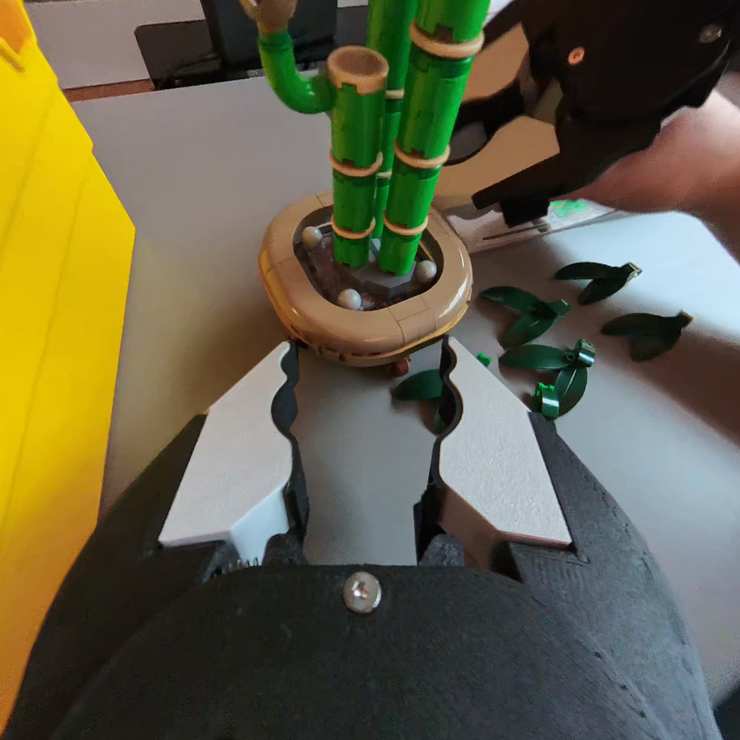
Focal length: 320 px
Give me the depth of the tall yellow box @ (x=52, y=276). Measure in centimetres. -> about 12.5 cm
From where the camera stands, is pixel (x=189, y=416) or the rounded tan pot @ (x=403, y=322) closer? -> the rounded tan pot @ (x=403, y=322)
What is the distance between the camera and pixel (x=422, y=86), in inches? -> about 3.1 in
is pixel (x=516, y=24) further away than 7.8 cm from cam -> yep
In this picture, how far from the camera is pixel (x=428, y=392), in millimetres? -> about 169 mm
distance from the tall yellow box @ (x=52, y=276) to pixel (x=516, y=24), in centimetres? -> about 23.1 cm
